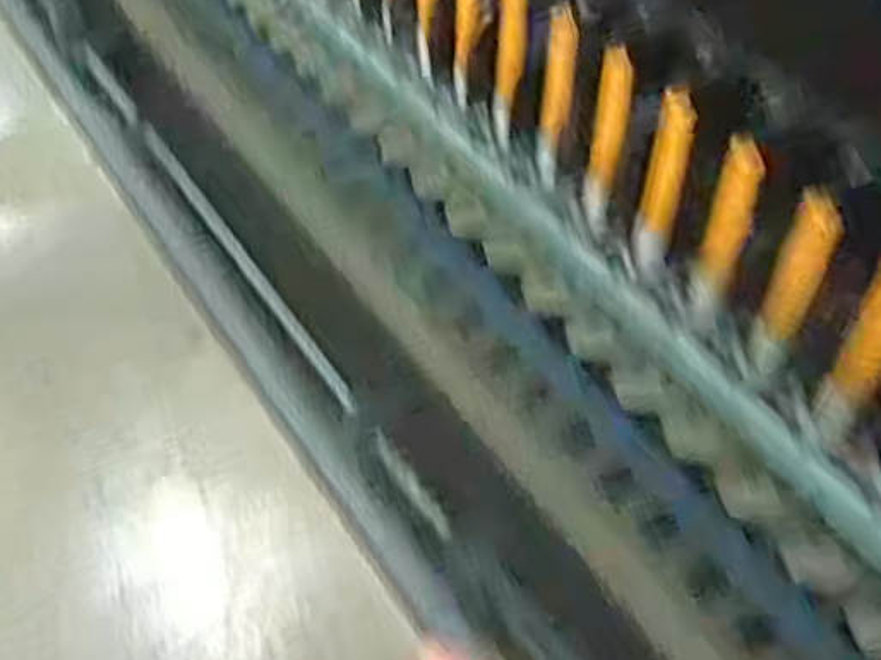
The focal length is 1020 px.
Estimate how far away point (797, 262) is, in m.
0.731
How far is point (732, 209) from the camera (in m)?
0.777
